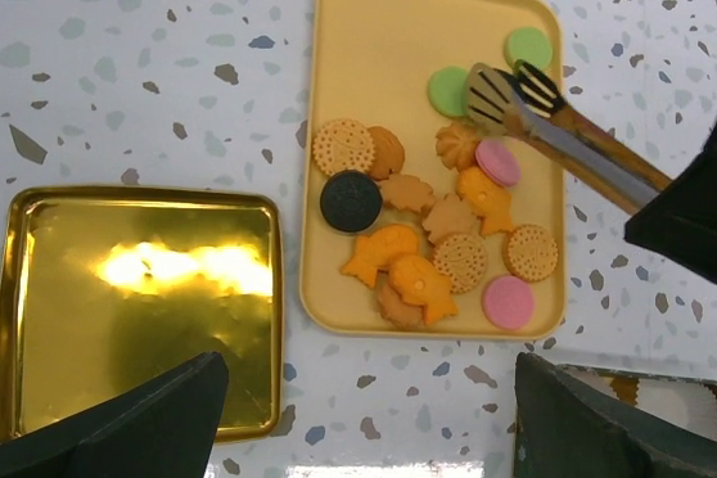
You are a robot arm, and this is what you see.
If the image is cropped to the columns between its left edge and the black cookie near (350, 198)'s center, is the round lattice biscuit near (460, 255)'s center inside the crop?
No
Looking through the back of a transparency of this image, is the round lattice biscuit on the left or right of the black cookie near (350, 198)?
Left
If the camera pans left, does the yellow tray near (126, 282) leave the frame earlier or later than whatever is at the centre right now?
Later
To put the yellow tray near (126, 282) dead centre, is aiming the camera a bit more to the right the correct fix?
No
